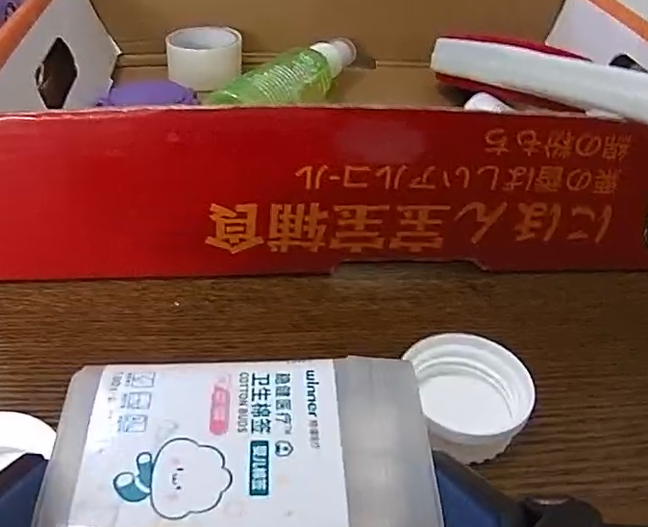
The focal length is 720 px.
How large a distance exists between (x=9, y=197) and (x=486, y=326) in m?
0.17

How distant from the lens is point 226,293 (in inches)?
10.11

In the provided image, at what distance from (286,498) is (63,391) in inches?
4.47

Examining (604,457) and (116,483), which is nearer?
(116,483)

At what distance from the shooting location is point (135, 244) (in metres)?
0.25

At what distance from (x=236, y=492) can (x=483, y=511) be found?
0.147 feet

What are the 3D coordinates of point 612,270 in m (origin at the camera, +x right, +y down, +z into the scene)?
(0.121, 0.002, 0.285)

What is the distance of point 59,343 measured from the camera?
0.751 ft

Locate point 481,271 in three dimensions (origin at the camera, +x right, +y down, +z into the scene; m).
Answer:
(0.062, 0.003, 0.278)

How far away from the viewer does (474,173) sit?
9.62 inches

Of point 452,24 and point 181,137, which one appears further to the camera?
point 452,24

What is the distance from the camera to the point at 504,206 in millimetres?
255

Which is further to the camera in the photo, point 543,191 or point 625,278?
point 625,278

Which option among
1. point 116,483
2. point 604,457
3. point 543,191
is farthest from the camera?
point 543,191

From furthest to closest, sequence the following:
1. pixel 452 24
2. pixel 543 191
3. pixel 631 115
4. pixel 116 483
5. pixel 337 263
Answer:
pixel 452 24 > pixel 337 263 > pixel 543 191 > pixel 631 115 > pixel 116 483

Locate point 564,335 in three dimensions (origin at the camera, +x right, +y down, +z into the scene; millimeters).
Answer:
(88, 25, 252)

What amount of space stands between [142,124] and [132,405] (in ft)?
0.35

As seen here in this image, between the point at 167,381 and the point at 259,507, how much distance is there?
0.113 ft

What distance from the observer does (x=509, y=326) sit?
0.830 ft

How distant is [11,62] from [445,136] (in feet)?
0.57

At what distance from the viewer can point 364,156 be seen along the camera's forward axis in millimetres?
235

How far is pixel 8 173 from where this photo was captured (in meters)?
0.22

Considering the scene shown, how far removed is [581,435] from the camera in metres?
0.21
